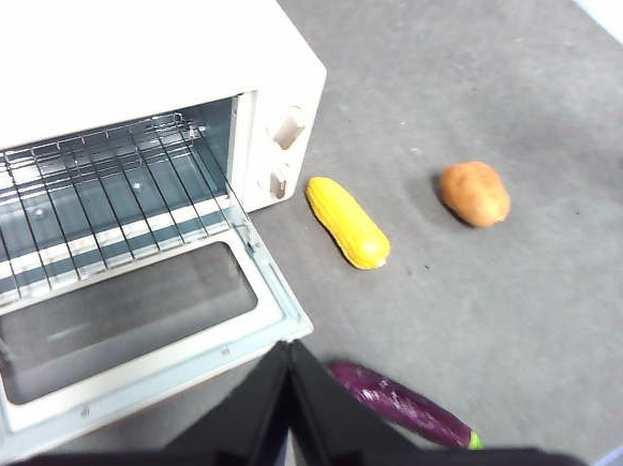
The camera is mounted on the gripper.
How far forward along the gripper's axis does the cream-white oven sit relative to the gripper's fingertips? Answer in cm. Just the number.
29.7

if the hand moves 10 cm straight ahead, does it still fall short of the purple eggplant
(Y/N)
Y

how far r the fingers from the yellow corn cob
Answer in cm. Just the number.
42.3

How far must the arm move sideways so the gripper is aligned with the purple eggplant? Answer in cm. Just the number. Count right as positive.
9.8

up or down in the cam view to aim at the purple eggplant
down

